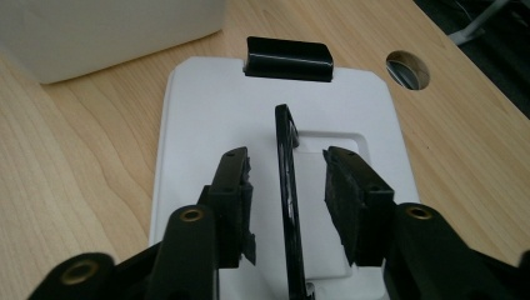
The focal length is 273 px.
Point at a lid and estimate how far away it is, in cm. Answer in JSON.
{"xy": [206, 106], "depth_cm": 18.7}
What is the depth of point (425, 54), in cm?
29.2
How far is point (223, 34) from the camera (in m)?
0.249
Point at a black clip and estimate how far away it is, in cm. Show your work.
Location: (287, 58)
Endpoints: (248, 56), (332, 64)
Size in pixels = sqrt((332 - 248)^2 + (64 - 56)^2) = 84 px
True size ≈ 6.5 cm
Distance = focal length * true size / size in pixels = 273 * 6.5 / 84 = 21.1 cm
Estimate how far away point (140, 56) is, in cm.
21.9
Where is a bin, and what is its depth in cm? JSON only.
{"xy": [94, 31], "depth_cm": 17.7}
